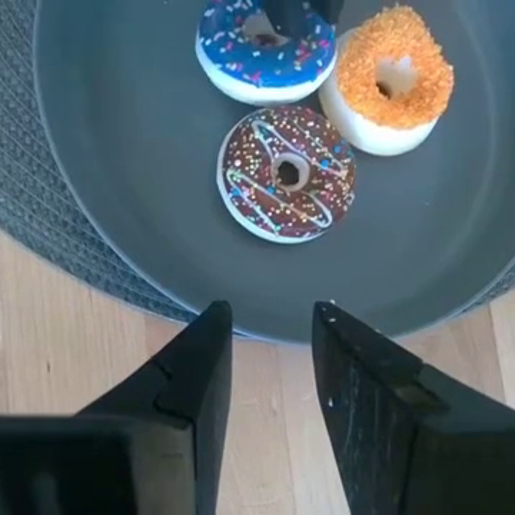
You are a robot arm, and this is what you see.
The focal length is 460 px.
> Is the straight-line distance from the robot's fingertips to the grey plate located at (425, 242) at most 0.041 m?
No.
> Relative to the photo, should the chocolate-sprinkled donut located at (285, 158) be pushed down or up so it arrives at the grey plate located at (425, 242)?
down
> Which way must the grey plate located at (425, 242) move to reach the chocolate-sprinkled donut, left or right?
left
